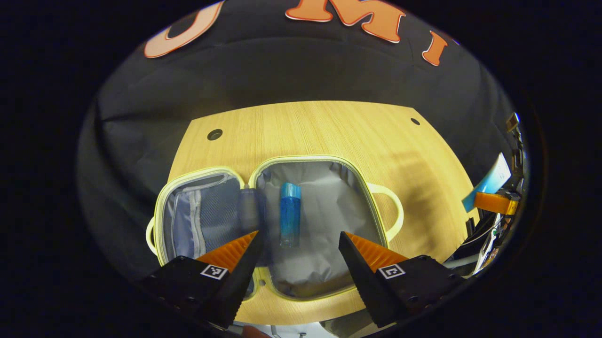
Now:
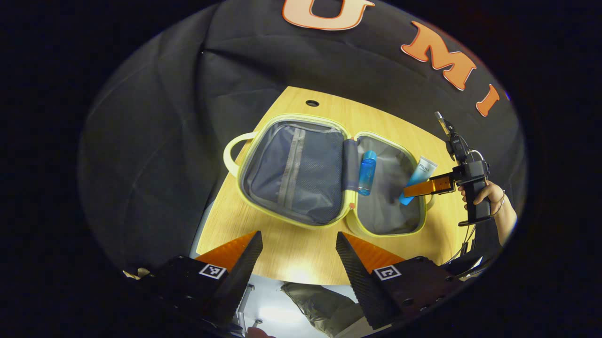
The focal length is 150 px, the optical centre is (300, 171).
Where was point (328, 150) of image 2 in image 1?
[228, 208]
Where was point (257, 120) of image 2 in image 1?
hidden
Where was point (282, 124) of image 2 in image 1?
[176, 192]
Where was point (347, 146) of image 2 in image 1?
[242, 201]
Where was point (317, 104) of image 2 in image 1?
[221, 133]
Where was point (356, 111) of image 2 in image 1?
[270, 117]
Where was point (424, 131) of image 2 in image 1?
[369, 103]
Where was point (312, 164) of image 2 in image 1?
[215, 234]
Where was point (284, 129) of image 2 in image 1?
[181, 198]
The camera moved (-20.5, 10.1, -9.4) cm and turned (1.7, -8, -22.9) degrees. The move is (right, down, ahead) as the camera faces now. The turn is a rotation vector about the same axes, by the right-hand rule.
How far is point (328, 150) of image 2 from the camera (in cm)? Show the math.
In image 1: (228, 208)
Lens distortion: too large to triangulate
Depth ≈ 37.9 cm
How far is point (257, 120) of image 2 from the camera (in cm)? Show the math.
In image 1: hidden, so can't triangulate
Depth ≈ 78.6 cm
